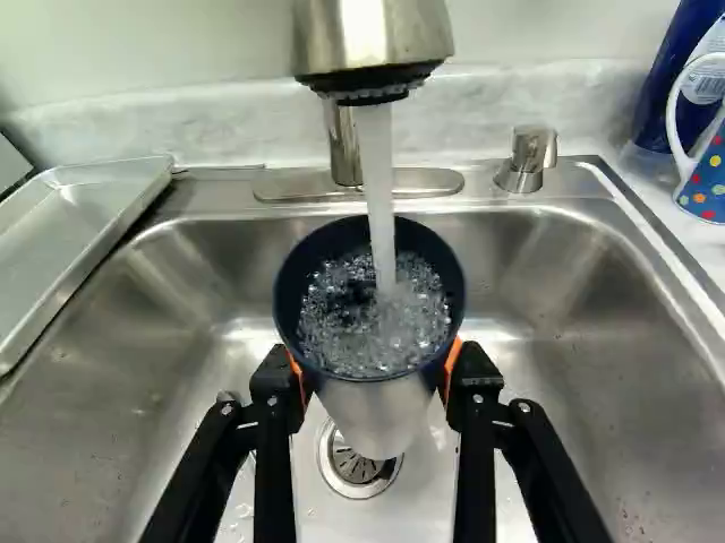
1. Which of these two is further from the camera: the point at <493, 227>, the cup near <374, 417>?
the point at <493, 227>
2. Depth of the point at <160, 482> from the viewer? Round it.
about 32 centimeters
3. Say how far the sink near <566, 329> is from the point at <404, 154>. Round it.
about 32 centimeters
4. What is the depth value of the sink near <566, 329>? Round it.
about 34 centimeters
